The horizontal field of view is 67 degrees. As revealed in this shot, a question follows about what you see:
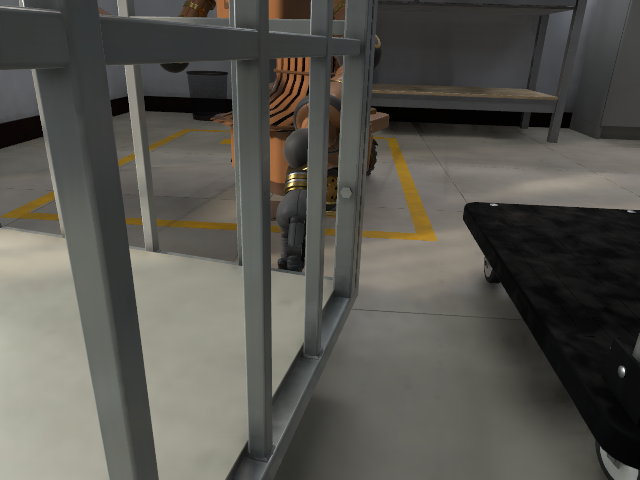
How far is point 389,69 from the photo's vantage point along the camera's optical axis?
3.19m

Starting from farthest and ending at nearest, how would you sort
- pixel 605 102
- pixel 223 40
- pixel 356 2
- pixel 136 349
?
pixel 605 102 > pixel 356 2 > pixel 223 40 > pixel 136 349

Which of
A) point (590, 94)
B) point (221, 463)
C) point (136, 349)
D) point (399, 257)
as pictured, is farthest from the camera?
point (590, 94)

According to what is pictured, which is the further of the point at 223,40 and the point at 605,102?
the point at 605,102

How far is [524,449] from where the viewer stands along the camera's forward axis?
610 millimetres

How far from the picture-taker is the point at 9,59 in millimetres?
128

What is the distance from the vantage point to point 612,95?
2.74 meters

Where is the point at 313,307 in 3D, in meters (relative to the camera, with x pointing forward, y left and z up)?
(0.501, 0.007, -0.070)

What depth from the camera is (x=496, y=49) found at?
3.09 metres

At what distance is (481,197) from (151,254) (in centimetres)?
123.3

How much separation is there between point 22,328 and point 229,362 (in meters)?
0.25

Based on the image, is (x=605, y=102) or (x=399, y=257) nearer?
(x=399, y=257)

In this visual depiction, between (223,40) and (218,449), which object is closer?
(223,40)

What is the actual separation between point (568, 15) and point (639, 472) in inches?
126.00

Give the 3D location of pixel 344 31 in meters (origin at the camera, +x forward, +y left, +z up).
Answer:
(0.534, -0.027, 0.231)

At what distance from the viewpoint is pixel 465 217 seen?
1051 millimetres

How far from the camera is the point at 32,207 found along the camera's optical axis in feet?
4.64

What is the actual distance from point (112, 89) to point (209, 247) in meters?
2.42

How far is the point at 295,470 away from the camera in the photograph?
0.57 metres

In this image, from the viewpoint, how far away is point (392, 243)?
1.24 m

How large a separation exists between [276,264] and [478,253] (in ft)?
1.65

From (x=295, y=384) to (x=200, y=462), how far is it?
12.9 centimetres

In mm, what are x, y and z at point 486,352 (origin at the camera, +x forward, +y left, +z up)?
(804, -278, -188)
